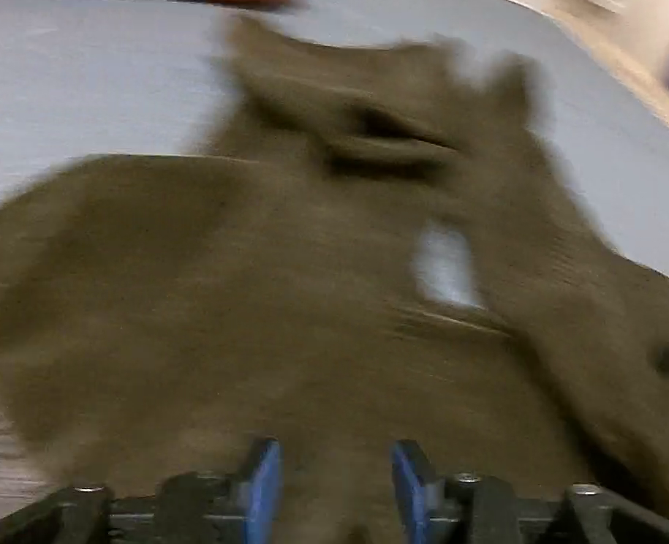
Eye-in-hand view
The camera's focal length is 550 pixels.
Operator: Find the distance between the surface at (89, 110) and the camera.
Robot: ~400 mm
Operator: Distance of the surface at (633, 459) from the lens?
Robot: ~244 mm
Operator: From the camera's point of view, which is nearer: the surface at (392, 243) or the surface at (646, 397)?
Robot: The surface at (646, 397)
